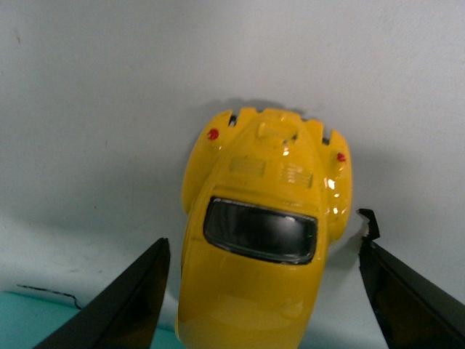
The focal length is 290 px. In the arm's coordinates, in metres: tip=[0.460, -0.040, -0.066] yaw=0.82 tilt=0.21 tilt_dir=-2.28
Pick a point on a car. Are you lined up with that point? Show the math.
Car: pixel (264, 168)
Where the gripper would land: (257, 239)
Offset right in the picture ≈ 0.001 m
Offset up in the picture ≈ 0.035 m
Picture right, in the arm's axes = (cos(yaw), sin(yaw)) = (cos(0.82), sin(0.82)) = (0.682, 0.731)
Picture up, in the arm's axes = (-sin(yaw), cos(yaw)) = (-0.731, 0.682)
Move = offset right × picture right + offset up × picture up = 0.001 × (0.682, 0.731) + 0.035 × (-0.731, 0.682) = (-0.025, 0.025) m
Target = tip + move = (0.460, -0.040) + (-0.025, 0.025) = (0.435, -0.015) m
Length of the move = √((-0.025)² + 0.025²) = 0.035 m
Lined up (within 0.02 m)? 0.035 ≥ 0.02, so no
